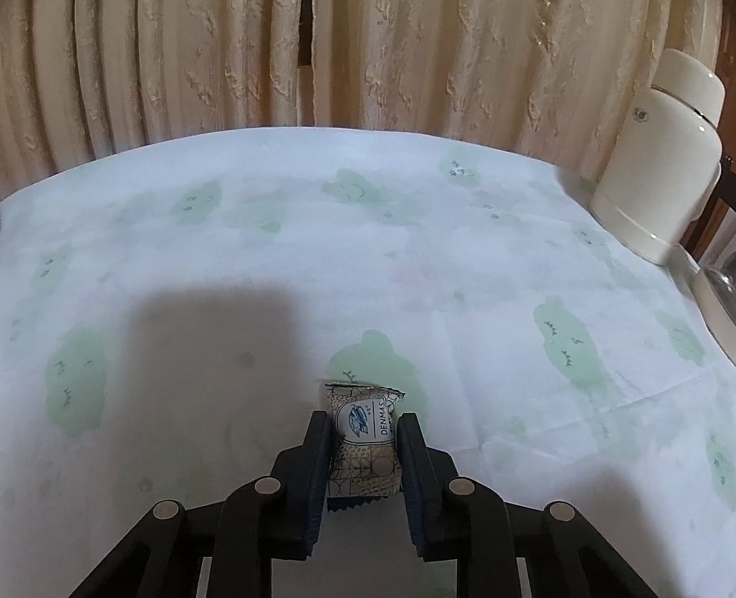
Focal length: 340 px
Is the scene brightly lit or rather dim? The scene is rather dim, with soft shadows falling on the tablecloth.
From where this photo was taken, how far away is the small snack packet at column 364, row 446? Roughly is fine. That's 104 mm.
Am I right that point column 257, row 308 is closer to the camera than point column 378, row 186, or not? yes
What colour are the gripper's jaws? The gripper's jaws are black.
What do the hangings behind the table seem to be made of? Patterned fabric
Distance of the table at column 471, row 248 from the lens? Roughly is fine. Estimated at 223 mm.
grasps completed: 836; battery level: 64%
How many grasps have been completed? 836 grasps
